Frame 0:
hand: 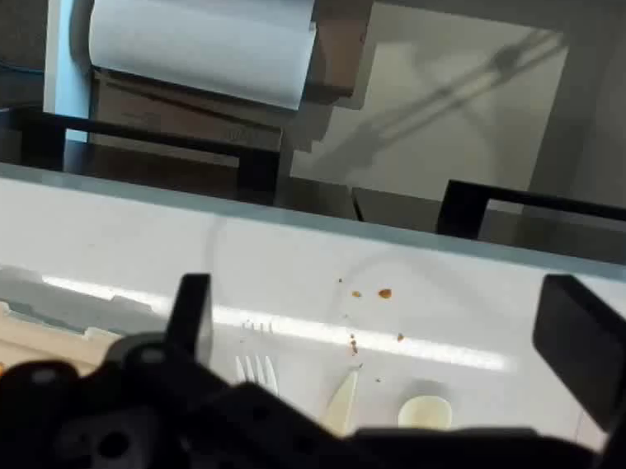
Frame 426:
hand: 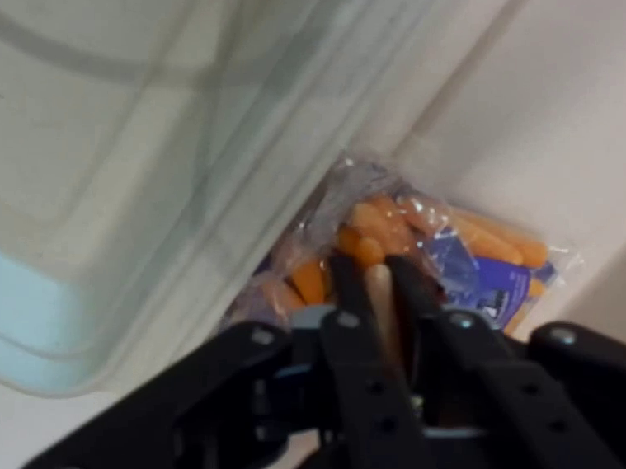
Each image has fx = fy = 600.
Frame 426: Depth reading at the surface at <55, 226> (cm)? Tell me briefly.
Roughly 18.2 cm from the viewpoint.

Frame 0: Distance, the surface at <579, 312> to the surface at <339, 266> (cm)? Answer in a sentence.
My estimate is 26.5 cm.

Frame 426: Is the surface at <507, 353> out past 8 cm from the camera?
yes

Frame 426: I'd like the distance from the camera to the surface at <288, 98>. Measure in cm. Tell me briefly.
Depth: 14.3 cm.

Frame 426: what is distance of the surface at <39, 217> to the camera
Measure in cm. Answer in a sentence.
I'd estimate 18.0 cm.

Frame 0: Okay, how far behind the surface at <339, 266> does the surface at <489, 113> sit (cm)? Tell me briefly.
Around 41.6 cm, I think.

